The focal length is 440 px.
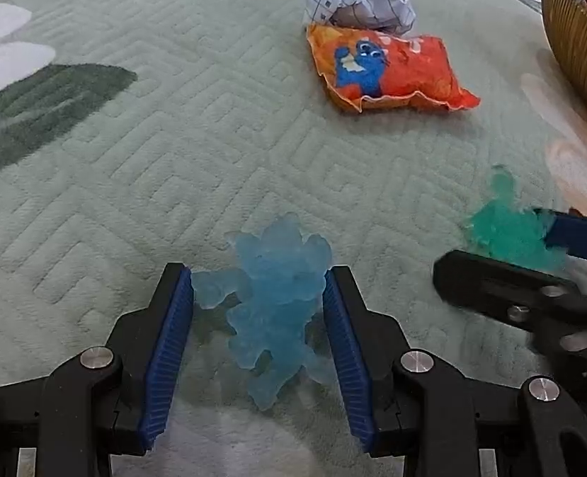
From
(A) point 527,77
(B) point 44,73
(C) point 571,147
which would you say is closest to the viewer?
(B) point 44,73

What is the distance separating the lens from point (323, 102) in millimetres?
187

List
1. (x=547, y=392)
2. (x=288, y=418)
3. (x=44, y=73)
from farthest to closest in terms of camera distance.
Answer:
1. (x=44, y=73)
2. (x=288, y=418)
3. (x=547, y=392)

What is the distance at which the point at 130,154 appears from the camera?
14.0 centimetres

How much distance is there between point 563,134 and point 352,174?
0.192 m

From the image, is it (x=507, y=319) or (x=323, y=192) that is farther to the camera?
(x=323, y=192)

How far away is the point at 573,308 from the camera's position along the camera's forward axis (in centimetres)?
9.2

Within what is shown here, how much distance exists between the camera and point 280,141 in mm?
165

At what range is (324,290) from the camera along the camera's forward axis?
11.8 cm

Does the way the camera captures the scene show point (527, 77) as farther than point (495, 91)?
Yes

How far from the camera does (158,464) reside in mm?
94

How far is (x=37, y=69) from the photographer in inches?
5.79

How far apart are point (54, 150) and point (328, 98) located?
12.1cm

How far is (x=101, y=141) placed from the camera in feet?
0.454

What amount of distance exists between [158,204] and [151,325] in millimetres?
54

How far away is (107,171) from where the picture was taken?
13.3 cm

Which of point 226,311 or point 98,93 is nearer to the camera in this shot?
point 226,311

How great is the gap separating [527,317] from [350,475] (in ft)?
0.211

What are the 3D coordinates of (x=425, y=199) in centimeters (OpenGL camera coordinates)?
(5.4, 1.4, -17.2)

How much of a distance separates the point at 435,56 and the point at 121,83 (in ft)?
0.502

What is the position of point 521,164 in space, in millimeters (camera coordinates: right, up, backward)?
(124, 35, -210)

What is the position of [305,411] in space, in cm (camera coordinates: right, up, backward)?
(0.4, -4.7, -11.2)

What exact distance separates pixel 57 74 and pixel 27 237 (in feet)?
0.258
